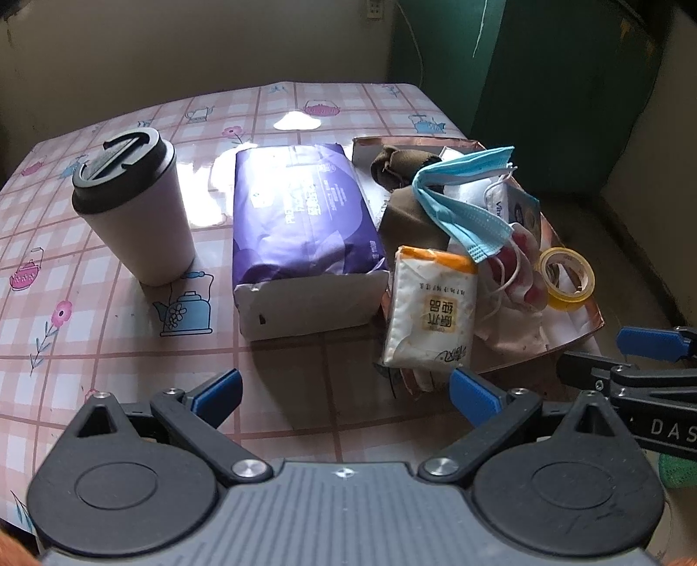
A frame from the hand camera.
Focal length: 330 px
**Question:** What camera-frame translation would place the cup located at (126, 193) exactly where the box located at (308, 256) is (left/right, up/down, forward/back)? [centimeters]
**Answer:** 11.5 cm right / 4.1 cm down / 2.6 cm forward.

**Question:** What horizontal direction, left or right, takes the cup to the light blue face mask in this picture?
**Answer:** Right.

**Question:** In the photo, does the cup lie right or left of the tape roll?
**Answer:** Left.

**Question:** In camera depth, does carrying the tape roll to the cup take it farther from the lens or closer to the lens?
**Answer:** Closer.

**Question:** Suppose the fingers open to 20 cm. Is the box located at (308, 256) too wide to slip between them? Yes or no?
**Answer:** No.

